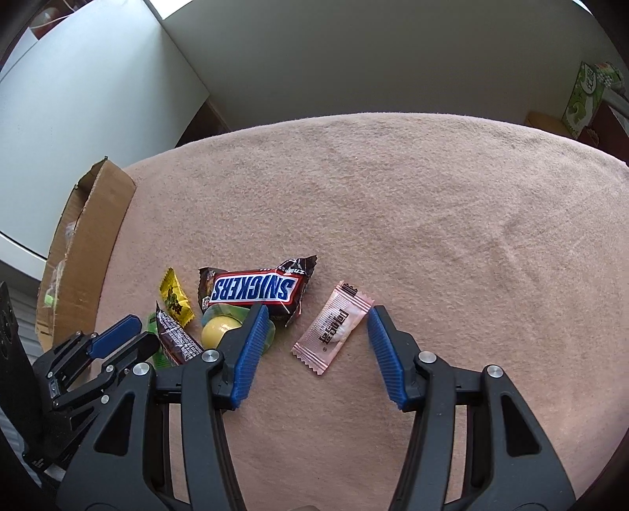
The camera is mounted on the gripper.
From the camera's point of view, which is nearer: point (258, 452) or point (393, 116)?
point (258, 452)

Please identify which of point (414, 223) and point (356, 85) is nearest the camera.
point (414, 223)

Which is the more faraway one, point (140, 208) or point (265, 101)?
point (265, 101)

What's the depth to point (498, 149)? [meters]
0.134

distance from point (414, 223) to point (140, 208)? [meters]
0.282

